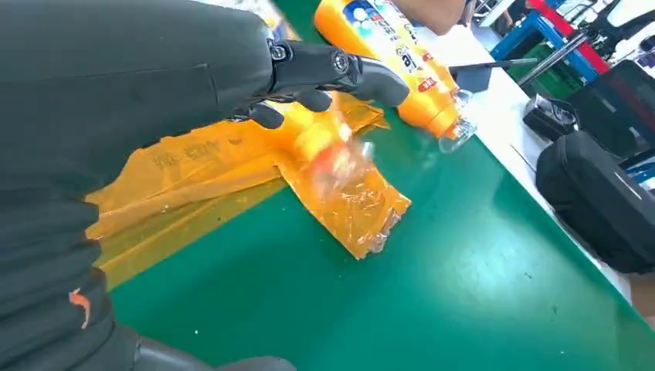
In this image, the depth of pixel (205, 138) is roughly 29.7 cm.
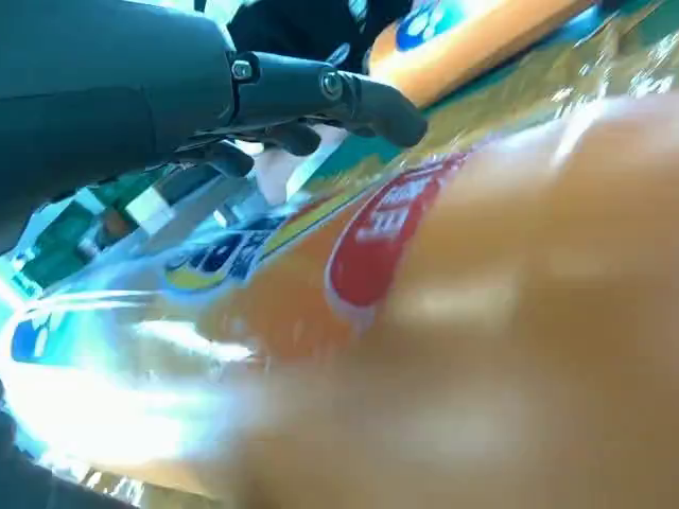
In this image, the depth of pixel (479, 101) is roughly 35.1 cm.
